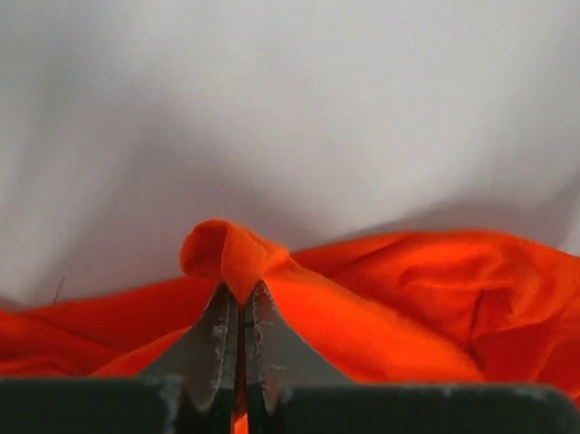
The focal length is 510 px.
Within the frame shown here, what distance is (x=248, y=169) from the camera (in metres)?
0.226

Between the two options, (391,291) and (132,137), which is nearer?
(132,137)

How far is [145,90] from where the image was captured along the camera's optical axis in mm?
186

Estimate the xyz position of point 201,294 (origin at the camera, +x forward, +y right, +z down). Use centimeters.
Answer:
(22.6, -4.0, 3.5)

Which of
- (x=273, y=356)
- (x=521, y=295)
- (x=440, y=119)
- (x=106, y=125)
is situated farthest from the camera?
(x=521, y=295)

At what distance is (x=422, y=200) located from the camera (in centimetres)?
29.8

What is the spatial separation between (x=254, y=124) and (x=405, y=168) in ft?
0.327

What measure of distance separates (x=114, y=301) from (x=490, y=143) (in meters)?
0.231

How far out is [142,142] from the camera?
0.193 meters

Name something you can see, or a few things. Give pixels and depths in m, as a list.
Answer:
- cloth (373, 303): 0.276 m

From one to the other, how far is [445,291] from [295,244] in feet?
0.363

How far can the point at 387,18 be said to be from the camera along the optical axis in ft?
0.758

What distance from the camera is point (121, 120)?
0.186m

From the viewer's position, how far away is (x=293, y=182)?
0.242 metres

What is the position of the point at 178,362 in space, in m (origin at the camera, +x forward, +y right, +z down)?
(0.084, -0.019, 0.025)

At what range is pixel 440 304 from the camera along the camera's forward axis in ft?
1.038

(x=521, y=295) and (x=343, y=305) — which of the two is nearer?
(x=343, y=305)

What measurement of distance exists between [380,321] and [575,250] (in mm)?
247
